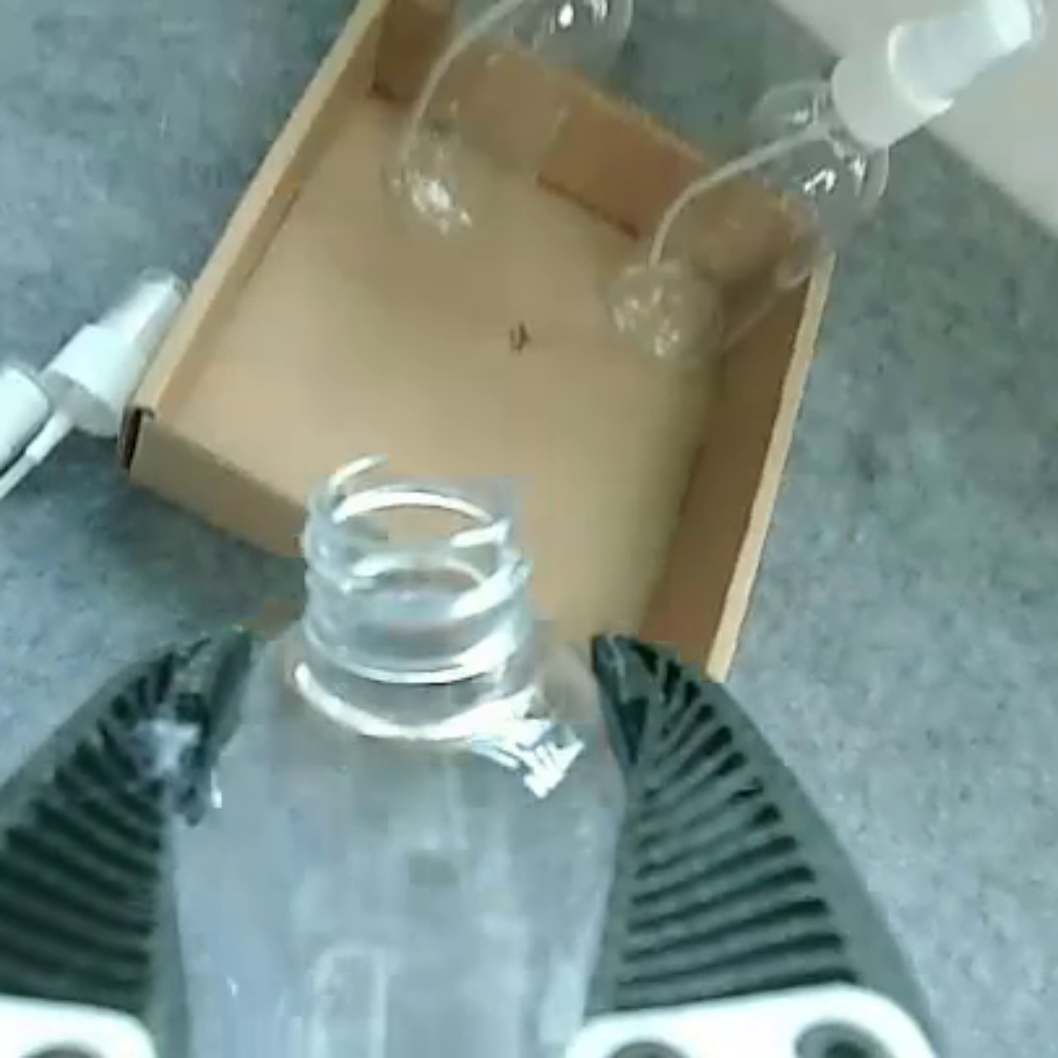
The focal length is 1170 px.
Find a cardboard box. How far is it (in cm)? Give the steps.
Location: (340, 334)
Edges: (236, 213), (773, 496)
Size in the image = √((773 - 236)² + (496 - 213)²) = 607 px
Real size ≈ 15.4 cm
Distance = focal length · real size / size in the image = 1170 · 15.4 / 607 = 29.7 cm
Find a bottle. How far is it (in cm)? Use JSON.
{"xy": [543, 14], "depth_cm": 28.5}
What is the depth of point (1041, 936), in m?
0.331
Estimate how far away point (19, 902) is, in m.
0.083
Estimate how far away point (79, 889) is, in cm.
8.6
